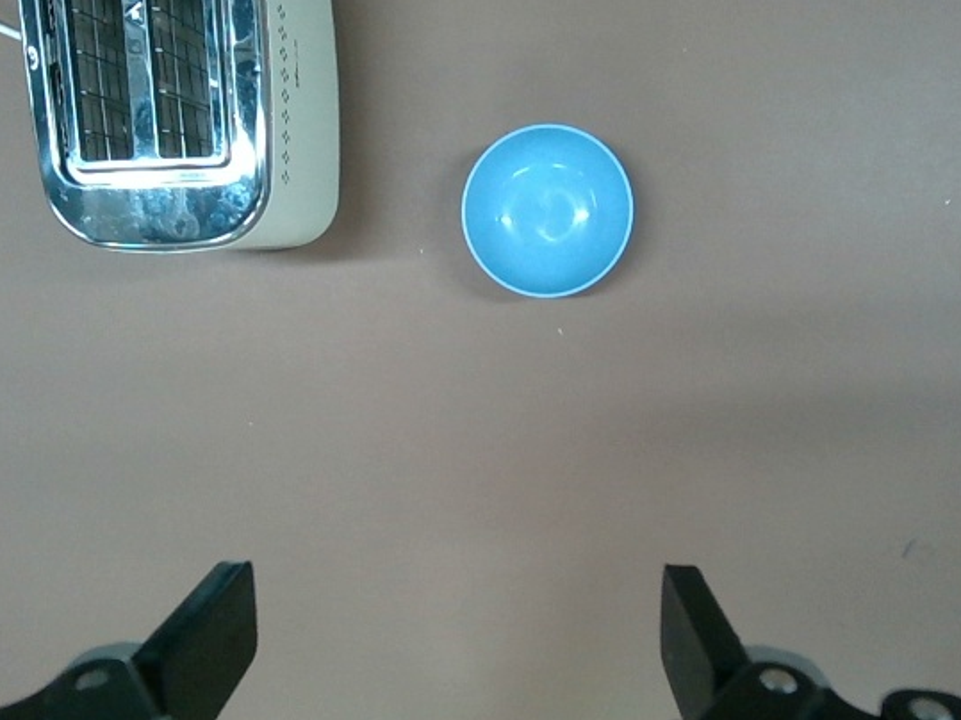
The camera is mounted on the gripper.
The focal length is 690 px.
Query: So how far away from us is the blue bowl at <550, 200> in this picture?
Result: About 57.7 cm.
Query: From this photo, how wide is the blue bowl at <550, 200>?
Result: About 13.6 cm.
